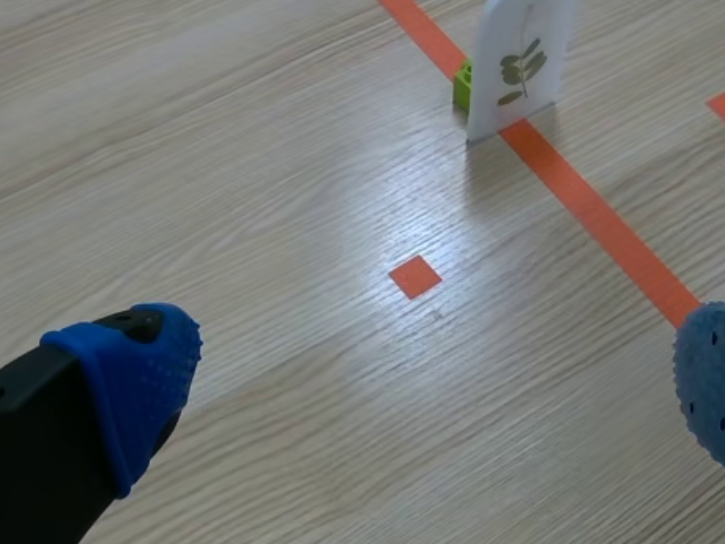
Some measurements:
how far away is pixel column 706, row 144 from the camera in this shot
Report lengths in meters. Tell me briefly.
Its depth is about 0.340 m.
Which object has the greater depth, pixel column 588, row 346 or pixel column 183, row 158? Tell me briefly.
Pixel column 183, row 158 is further away.
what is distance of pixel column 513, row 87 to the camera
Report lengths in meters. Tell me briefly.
Roughly 0.335 m.
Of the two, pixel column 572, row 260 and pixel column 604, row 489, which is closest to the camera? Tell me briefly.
pixel column 604, row 489
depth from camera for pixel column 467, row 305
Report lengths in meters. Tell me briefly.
0.304 m, roughly.
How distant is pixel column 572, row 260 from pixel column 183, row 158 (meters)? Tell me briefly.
0.224 m or so.
